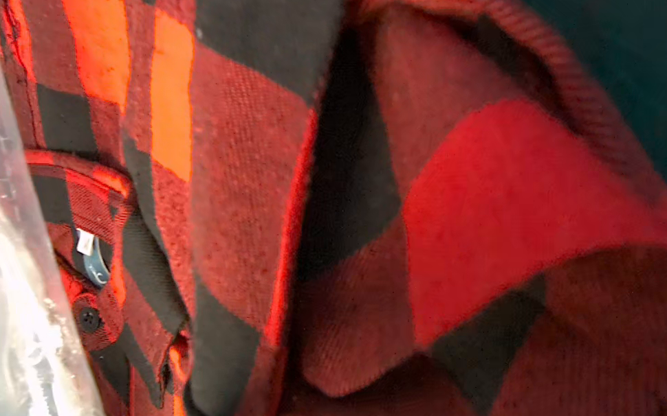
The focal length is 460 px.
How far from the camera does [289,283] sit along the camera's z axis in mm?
92

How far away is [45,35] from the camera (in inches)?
6.93

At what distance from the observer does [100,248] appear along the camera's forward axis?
0.21m

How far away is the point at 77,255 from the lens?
226 millimetres

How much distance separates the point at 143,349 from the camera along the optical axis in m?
0.20

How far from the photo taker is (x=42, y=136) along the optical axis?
0.21 metres

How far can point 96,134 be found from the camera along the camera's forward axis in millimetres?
184

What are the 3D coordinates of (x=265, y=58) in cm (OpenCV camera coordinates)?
(-1.1, -2.3, 7.7)

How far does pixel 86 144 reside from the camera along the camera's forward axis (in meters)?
0.19

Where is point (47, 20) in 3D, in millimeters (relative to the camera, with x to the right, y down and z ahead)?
(-104, -63, 171)

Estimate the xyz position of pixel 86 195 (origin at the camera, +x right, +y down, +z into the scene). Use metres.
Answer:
(-0.104, -0.005, 0.195)

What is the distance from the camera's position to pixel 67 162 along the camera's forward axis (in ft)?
0.65
